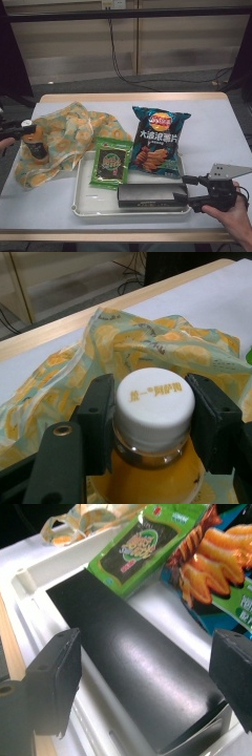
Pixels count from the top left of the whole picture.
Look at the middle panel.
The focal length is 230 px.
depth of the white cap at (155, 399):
9cm
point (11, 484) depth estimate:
7cm
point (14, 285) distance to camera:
129cm
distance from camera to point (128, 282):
200cm
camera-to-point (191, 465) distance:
9cm
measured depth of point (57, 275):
147cm
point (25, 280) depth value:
133cm
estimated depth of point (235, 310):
46cm
